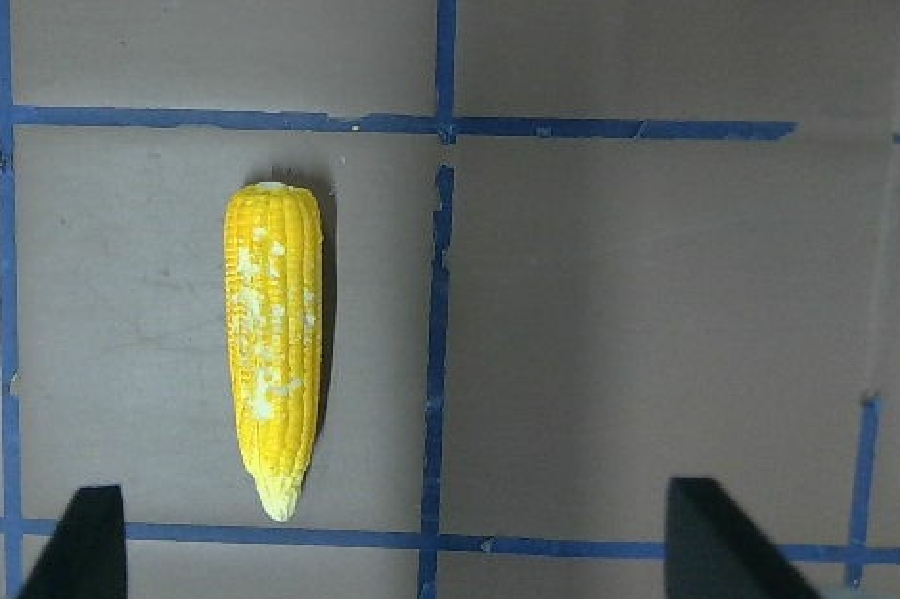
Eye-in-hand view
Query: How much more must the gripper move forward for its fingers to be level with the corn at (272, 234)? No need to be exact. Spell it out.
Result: thirty-three centimetres
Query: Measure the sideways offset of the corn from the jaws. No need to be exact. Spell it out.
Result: left: four centimetres
